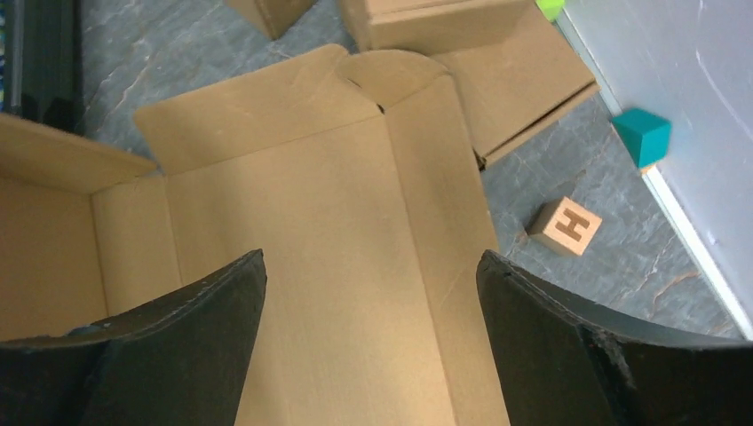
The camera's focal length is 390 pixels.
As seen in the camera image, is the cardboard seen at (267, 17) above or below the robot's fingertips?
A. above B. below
A.
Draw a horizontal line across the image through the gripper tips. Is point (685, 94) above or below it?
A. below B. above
B.
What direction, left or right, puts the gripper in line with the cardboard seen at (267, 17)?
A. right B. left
B.
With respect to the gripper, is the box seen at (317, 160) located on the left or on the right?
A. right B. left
B.
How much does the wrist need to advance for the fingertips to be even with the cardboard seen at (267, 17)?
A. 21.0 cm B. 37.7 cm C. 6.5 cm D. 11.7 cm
A.
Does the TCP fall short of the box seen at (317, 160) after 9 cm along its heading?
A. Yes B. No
A.
